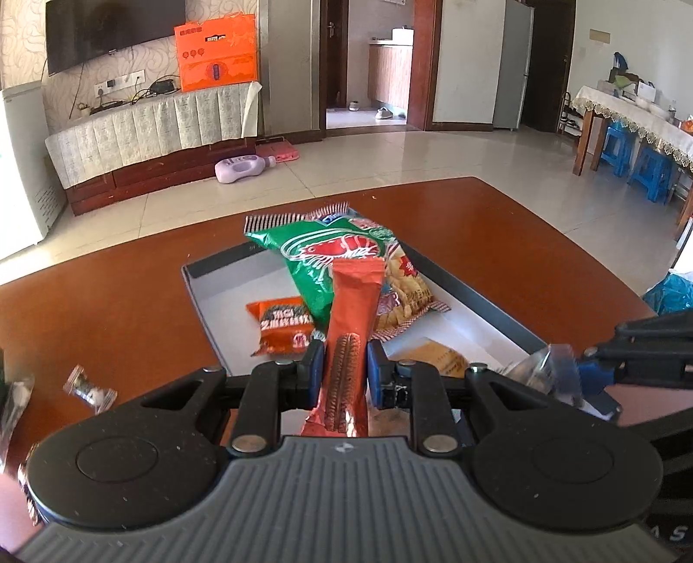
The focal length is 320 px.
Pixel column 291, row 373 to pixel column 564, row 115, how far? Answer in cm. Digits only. 459.9
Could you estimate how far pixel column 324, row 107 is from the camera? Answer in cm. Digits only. 206.9
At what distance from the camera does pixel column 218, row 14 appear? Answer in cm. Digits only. 139.7
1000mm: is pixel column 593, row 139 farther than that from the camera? yes
